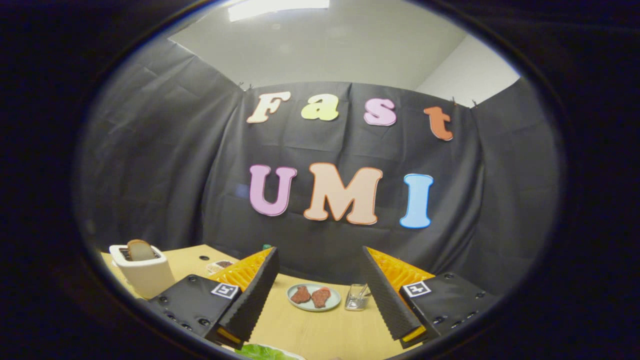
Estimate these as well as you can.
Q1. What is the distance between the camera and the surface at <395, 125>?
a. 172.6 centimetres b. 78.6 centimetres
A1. b

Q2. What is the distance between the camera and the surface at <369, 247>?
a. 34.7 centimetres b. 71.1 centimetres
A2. b

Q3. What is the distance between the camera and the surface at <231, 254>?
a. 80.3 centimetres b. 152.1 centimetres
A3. a

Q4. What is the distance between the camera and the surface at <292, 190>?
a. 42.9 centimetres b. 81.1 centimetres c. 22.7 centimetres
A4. b

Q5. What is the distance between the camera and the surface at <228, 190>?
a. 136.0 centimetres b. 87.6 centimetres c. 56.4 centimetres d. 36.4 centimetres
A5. b

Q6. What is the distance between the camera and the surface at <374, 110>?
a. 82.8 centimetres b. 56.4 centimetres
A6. a

